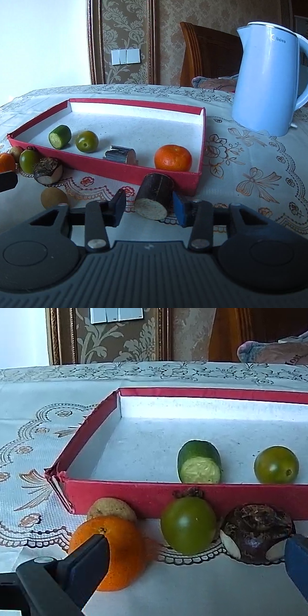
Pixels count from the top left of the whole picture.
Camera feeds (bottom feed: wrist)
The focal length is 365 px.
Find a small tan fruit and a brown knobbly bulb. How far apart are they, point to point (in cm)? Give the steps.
Small tan fruit: pixel (111, 509), depth ≈ 21.5 cm
Brown knobbly bulb: pixel (256, 532), depth ≈ 20.4 cm
Difference across the image ≈ 8.7 cm
Depth difference = 21.5 - 20.4 = 1.1 cm
Total distance = √(difference across the image² + depth difference²) = √(8.7² + 1.1²) = 8.8 cm
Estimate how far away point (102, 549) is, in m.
0.13
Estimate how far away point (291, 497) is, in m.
0.23
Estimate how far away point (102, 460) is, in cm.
31.6
